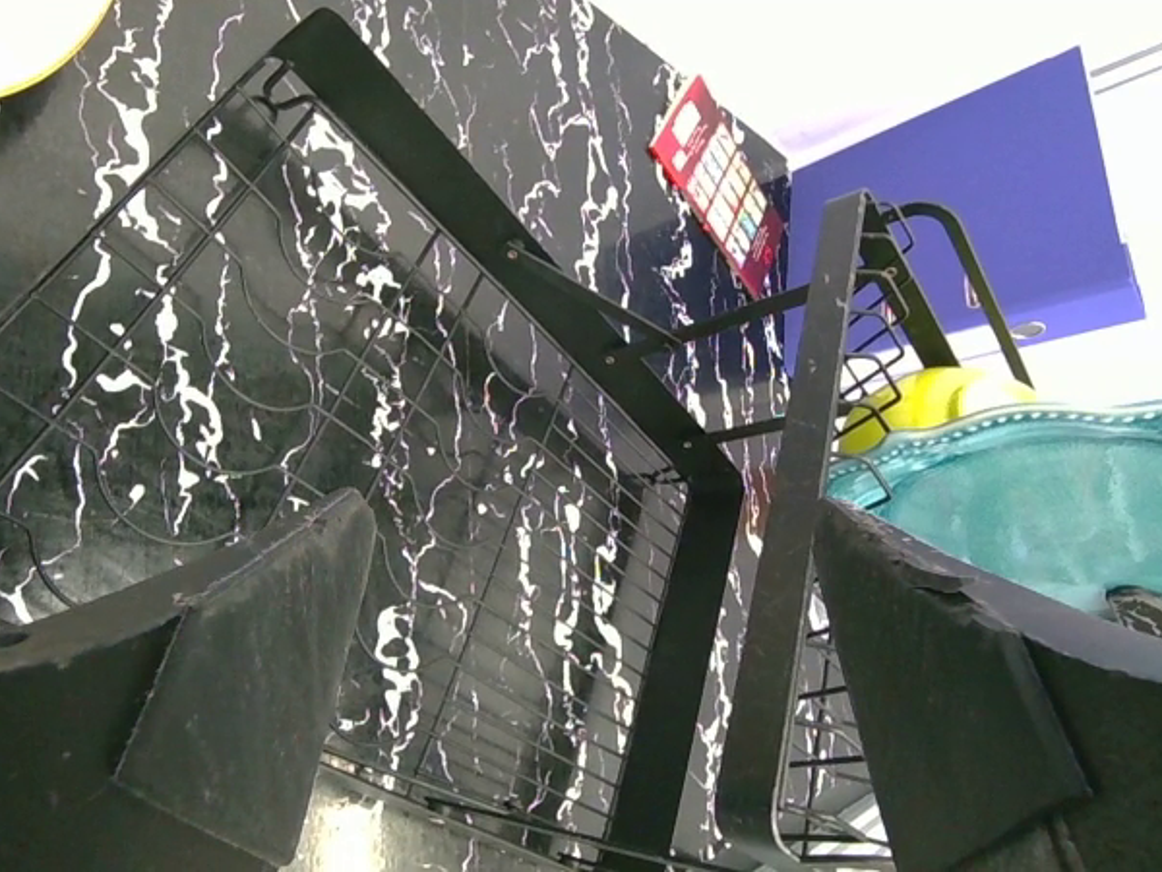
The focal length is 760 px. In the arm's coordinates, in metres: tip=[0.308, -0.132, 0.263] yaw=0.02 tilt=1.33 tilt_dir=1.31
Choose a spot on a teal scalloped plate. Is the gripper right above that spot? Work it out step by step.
Teal scalloped plate: pixel (1077, 504)
Where the gripper would land: (132, 589)
Offset right in the image ≈ 0.198 m
Offset up in the image ≈ 0.029 m
Image right, in the arm's axes = (cos(yaw), sin(yaw)) = (cos(0.02), sin(0.02)) = (1.000, 0.020)
Image up, in the arm's axes = (-sin(yaw), cos(yaw)) = (-0.020, 1.000)
Move = offset right × image right + offset up × image up = 0.198 × (1.000, 0.020) + 0.029 × (-0.020, 1.000) = (0.197, 0.033) m
New position = tip + move = (0.308, -0.132) + (0.197, 0.033) = (0.505, -0.099) m
Length of the move = √(0.197² + 0.033²) = 0.200 m
Lined up (within 0.02 m)? 0.200 ≥ 0.02, so no
